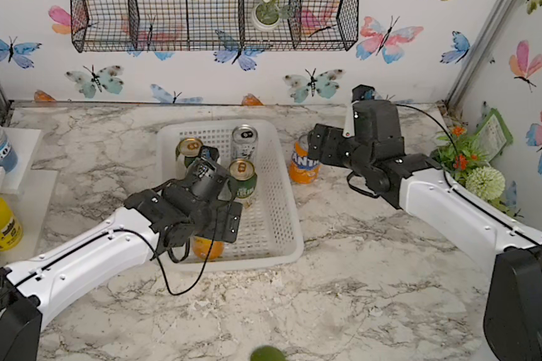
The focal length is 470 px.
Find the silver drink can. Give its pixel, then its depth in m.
(244, 137), 0.975 m
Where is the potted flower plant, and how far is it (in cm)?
(454, 153), 92.6 cm
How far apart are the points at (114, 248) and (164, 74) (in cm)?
71.0
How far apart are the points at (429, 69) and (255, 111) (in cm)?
44.0
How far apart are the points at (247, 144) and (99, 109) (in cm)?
45.7
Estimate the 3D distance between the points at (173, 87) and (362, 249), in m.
0.60
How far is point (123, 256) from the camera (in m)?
0.55
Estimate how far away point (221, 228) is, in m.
0.77
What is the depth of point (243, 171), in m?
0.95
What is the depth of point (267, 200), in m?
1.04
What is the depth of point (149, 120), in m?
1.20
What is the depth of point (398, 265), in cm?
95.4
